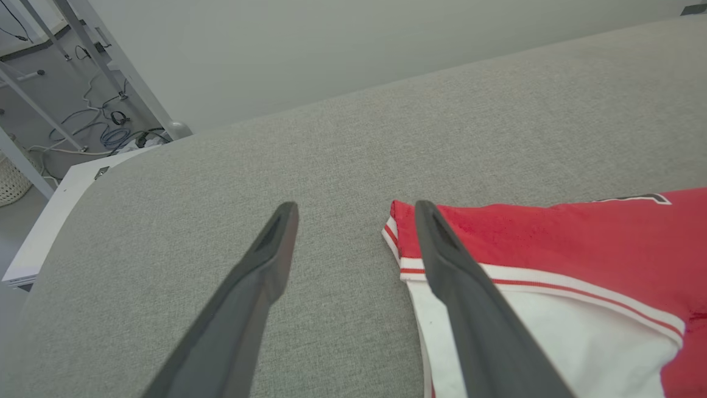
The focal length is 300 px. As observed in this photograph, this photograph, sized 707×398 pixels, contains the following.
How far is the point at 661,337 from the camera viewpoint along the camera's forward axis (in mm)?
161

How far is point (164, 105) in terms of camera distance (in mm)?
624

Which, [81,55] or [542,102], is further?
[81,55]

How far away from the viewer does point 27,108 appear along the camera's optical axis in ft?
4.929

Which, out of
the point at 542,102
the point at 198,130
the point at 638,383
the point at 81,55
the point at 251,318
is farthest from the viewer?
the point at 81,55

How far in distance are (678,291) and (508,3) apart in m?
0.578

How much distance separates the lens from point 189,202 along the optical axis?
12.32 inches

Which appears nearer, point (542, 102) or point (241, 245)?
point (241, 245)

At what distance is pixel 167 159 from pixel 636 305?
0.474 metres

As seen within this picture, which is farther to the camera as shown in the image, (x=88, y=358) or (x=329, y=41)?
(x=329, y=41)

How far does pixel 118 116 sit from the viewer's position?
1.266 m

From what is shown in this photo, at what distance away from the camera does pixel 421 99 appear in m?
0.369

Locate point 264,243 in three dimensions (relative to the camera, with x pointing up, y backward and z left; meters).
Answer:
(-0.013, -0.086, 0.026)

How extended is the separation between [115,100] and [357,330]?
1738mm

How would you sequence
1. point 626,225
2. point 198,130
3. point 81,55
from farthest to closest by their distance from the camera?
1. point 81,55
2. point 198,130
3. point 626,225

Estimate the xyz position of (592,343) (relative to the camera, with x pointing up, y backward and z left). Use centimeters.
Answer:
(-8.2, -16.8, -13.6)

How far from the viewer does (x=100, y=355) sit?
0.225 meters

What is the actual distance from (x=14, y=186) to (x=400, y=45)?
1.393m

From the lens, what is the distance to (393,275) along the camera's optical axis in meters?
0.229

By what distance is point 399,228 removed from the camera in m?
0.235

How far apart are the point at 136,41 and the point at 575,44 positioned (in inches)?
28.79

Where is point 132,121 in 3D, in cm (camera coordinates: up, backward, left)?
(33.2, -122.4, 94.8)

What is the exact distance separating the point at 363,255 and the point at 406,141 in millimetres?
139
